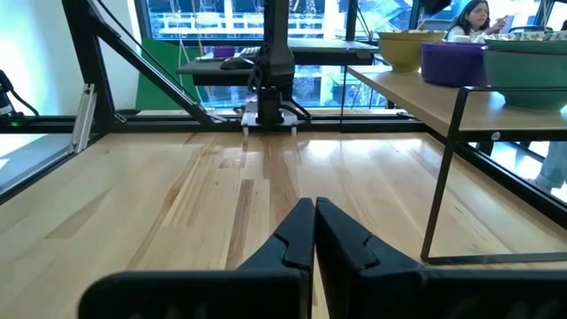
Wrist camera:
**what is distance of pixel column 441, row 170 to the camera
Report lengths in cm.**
25.2 cm

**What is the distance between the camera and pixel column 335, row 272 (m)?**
0.073 m

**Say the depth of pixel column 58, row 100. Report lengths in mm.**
2323 mm

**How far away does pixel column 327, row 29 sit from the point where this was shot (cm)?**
296.8 cm

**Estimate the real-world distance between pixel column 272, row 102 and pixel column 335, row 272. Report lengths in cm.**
57.8 cm

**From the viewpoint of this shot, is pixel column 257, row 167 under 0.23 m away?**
nope

